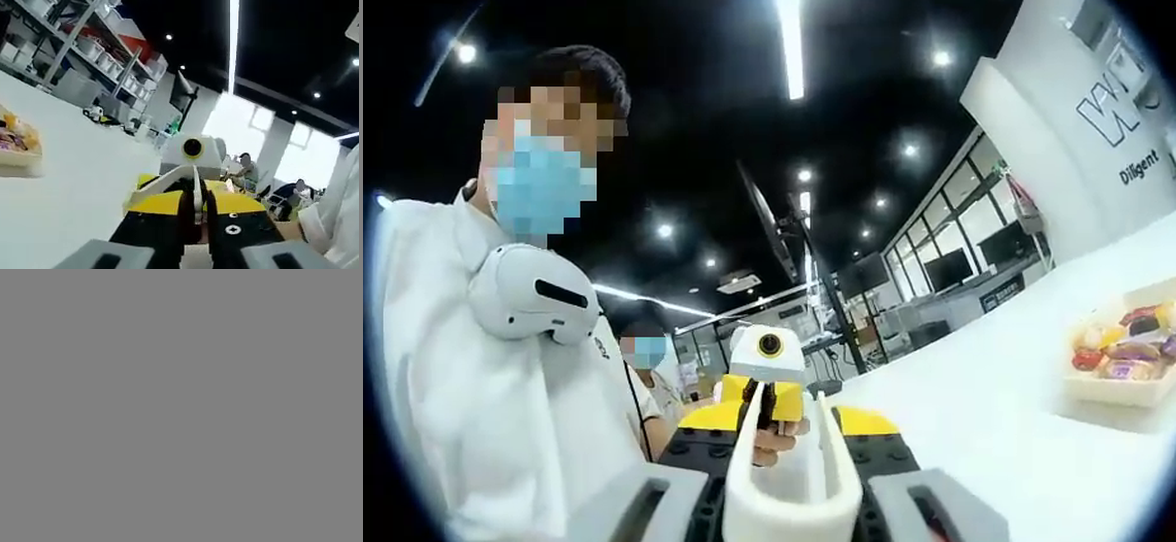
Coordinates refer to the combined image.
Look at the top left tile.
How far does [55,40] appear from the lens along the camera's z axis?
7.123ft

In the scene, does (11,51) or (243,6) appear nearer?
(11,51)

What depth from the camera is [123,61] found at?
3.593 metres

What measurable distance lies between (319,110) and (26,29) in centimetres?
560.1

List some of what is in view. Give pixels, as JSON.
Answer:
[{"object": "shelving", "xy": [47, 12]}]

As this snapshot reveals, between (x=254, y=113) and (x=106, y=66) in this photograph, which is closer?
(x=106, y=66)

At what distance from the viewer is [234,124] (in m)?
5.100

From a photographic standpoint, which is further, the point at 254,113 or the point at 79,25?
the point at 254,113

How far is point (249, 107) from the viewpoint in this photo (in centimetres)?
514.9

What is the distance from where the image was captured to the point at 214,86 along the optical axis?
5277mm

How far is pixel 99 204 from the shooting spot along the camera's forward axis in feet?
1.055

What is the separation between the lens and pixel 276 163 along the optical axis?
480.6cm

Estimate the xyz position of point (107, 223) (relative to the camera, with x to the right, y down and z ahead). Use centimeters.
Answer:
(-10.1, 12.9, 28.0)

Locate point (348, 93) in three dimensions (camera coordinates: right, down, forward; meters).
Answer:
(3.091, -0.617, 3.073)

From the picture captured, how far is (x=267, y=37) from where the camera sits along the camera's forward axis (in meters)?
2.864

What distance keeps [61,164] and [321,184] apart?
18.296 feet

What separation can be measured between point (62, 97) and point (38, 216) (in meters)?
2.208

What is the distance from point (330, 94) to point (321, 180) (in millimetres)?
2258
